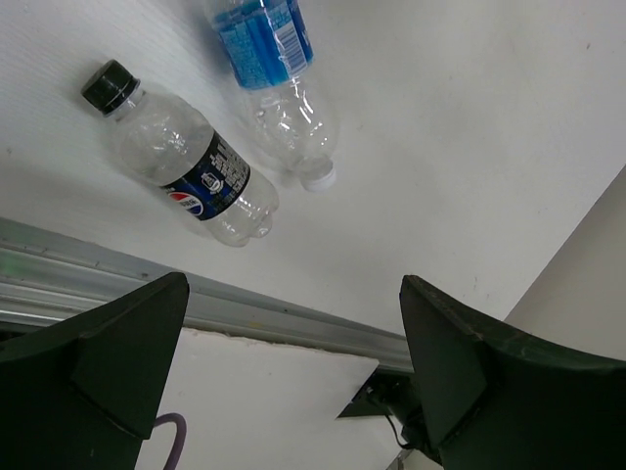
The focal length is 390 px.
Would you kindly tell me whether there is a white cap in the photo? Yes, there is.
What's the camera depth reading for the blue-labelled bottle at pixel (274, 69)? I'd estimate 24.5 cm.
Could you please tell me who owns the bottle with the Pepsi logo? Sorry, I can't tell from the photo.
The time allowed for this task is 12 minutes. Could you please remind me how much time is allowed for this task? The time allowed for this task is 12 minutes.
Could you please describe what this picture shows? Two clear plastic bottles lie on a white surface beside a metal rail, with dark gripper fingers at the lower edges of the view.
The black cap at pixel (109, 86) — depth? That's 22.3 cm.
Which has the larger depth value, the aluminium rail at pixel (245, 304) or the spot at (400, 277)? The spot at (400, 277) is the more distant one.
